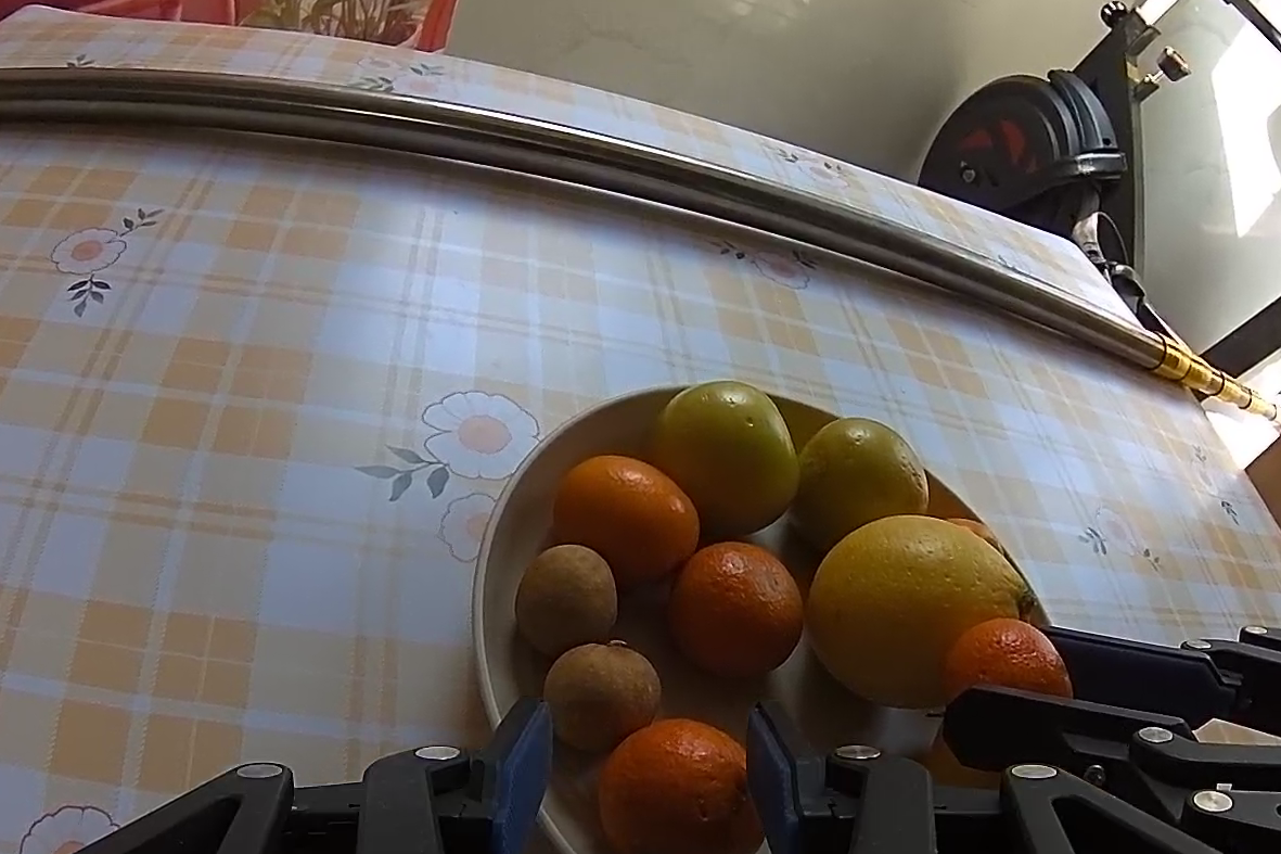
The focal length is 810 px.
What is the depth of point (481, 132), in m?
0.343
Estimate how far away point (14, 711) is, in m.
0.150
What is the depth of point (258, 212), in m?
0.288
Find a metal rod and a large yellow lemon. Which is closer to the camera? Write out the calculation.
Metal rod: pixel (41, 92), depth ≈ 26.5 cm
Large yellow lemon: pixel (904, 587), depth ≈ 20.4 cm
Depths: 20.4 < 26.5
Closer to the camera: large yellow lemon
